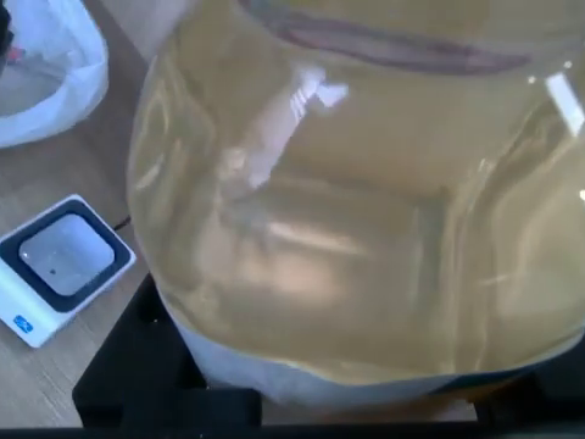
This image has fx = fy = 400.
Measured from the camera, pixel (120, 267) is 17.6 in away.
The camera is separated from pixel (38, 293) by 14.6 in.
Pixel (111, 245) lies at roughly 17.7 in from the camera.
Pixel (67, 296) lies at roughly 15.4 in from the camera.
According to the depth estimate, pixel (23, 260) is 14.6 in from the camera.
